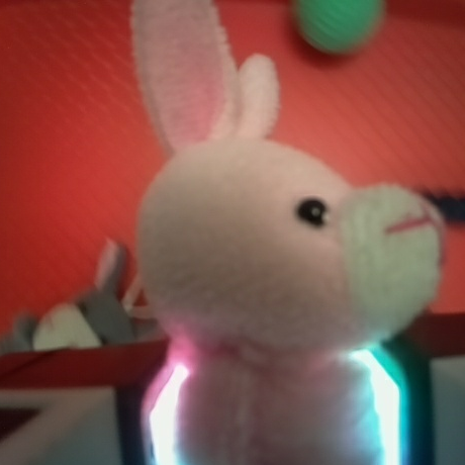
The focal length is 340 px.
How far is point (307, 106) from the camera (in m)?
0.172
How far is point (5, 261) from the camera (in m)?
0.164
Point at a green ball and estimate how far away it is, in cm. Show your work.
Position in the image: (336, 25)
Endpoints: (298, 26), (377, 26)
Apparent span = 377 - 298 = 79 px
Real span ≈ 3.6 cm
Distance from the camera = focal length · real span / apparent span = 340 · 3.6 / 79 = 15.5 cm
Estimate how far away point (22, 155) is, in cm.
16.2
